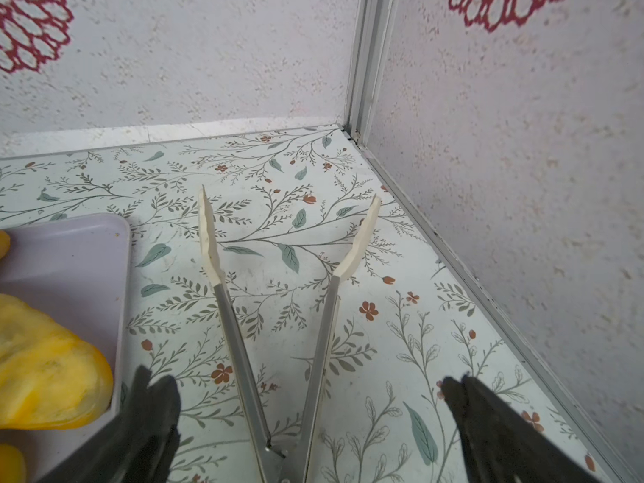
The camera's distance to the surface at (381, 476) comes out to 18 centimetres.
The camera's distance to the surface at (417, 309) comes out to 26 centimetres.
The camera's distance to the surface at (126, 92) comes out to 39 centimetres.
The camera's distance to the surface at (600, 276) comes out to 23 centimetres.
